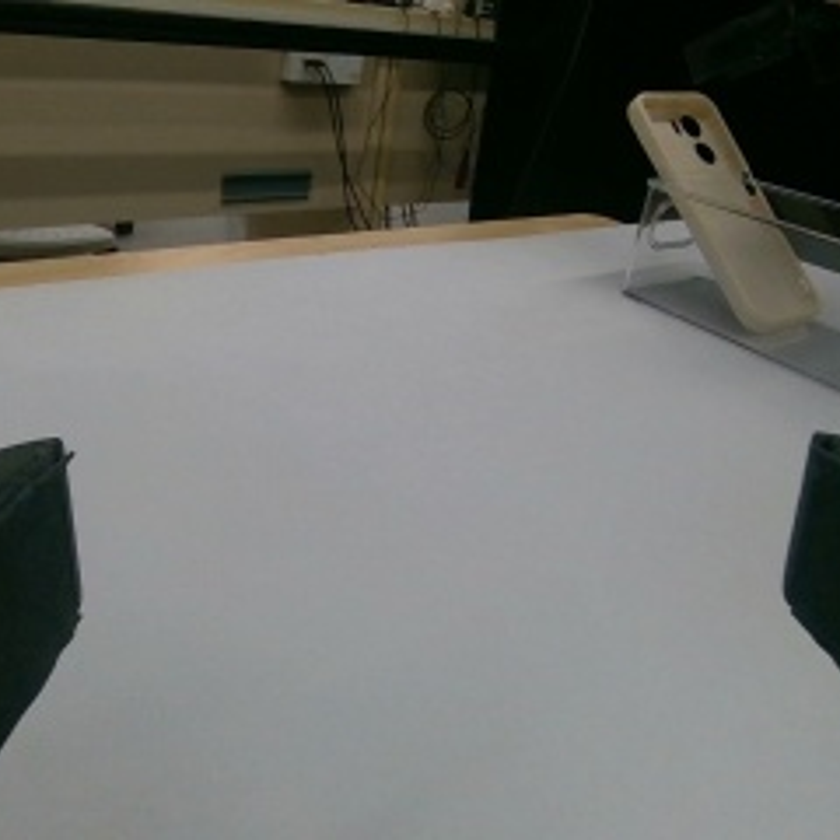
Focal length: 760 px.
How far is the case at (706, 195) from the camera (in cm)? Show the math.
Physical size ≈ 17.4 cm
Edge pixels: (651, 91), (780, 332)
Apparent size = √((780 − 651)² + (332 − 91)²) = 273 px
Depth = focal length × physical size ÷ apparent size = 760 × 17.4 ÷ 273 = 48.4 cm
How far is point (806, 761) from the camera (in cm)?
18.9
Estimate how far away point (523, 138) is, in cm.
147.7
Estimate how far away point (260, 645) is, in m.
0.204
